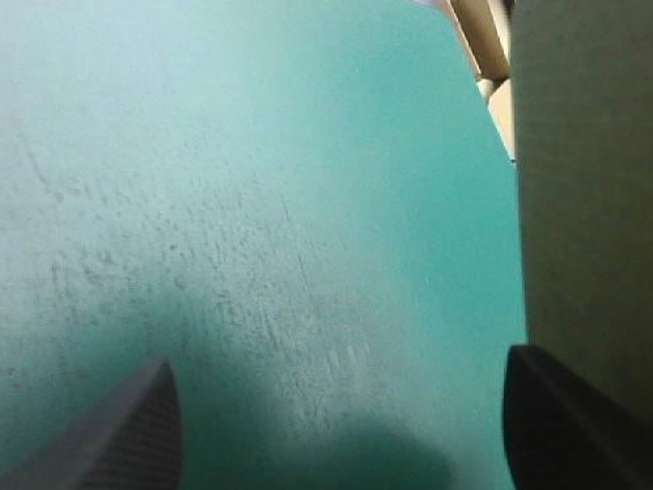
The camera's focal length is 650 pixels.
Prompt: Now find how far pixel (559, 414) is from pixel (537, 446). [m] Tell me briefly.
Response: ~0.012 m

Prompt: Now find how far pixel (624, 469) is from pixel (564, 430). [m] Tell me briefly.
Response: ~0.015 m

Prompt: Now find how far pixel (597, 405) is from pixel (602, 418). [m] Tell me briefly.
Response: ~0.004 m

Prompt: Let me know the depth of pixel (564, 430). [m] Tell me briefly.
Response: It's about 0.092 m away.

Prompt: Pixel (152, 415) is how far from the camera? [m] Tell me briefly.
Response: Approximately 0.104 m.

